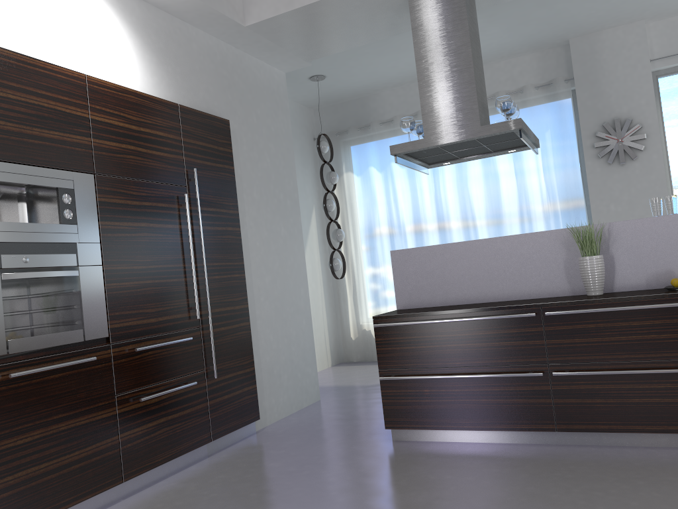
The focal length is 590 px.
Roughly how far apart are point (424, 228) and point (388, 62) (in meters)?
2.06

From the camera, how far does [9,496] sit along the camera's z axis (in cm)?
278

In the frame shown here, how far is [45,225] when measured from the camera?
3.12 meters

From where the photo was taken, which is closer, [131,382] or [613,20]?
[131,382]

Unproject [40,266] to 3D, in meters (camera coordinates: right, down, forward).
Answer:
(-1.56, 0.06, 3.06)

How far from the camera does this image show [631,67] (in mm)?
6260

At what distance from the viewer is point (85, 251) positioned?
131 inches

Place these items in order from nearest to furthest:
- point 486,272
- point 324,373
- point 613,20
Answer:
point 486,272 < point 613,20 < point 324,373

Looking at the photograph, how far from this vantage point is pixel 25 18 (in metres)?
3.23

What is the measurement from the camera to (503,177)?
6964 mm

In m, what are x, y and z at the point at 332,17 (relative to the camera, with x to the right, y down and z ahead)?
(-0.06, -1.88, 4.67)

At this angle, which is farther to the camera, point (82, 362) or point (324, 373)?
point (324, 373)

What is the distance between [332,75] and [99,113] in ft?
12.4

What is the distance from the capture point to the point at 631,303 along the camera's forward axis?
10.8 ft

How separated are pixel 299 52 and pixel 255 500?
3.80m

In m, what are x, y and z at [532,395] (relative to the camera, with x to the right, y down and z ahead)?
(1.16, 0.85, 3.53)

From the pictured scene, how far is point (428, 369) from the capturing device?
12.5 feet

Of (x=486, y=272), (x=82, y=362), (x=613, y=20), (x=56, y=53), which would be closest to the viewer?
(x=82, y=362)

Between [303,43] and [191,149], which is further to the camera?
[303,43]

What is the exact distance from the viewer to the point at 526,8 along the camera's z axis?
5605 millimetres

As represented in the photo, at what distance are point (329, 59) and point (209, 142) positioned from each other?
2441 millimetres

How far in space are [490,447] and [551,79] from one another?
15.5ft

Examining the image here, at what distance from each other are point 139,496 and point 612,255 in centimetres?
325
